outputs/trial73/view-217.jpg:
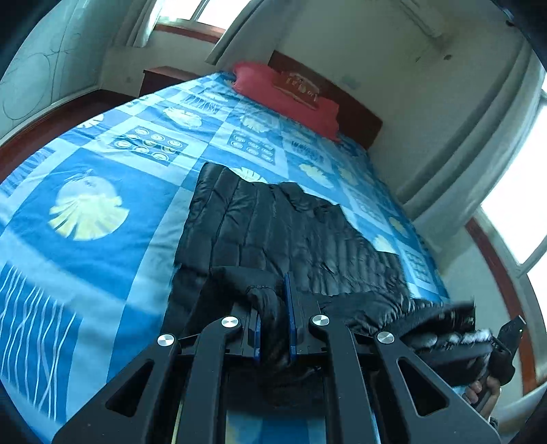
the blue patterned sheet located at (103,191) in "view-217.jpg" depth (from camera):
0.241 m
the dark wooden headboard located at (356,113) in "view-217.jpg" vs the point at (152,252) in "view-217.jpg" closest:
The point at (152,252) in "view-217.jpg"
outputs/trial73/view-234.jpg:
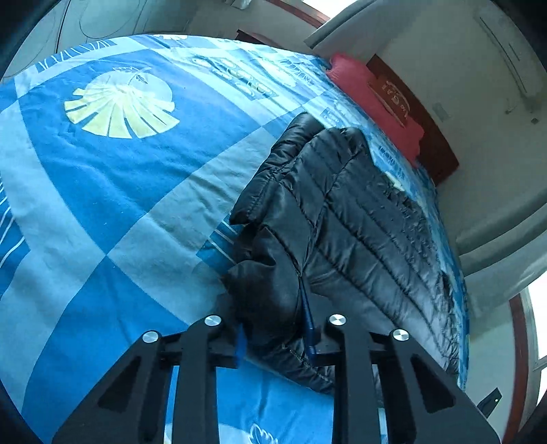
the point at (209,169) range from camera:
0.164 m
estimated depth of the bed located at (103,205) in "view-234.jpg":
0.100 m
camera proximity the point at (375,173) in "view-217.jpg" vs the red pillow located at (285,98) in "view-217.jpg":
The red pillow located at (285,98) in "view-217.jpg"
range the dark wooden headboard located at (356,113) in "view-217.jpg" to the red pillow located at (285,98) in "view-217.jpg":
0.752 m
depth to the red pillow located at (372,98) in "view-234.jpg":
0.972 m
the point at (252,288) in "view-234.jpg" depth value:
0.099 m
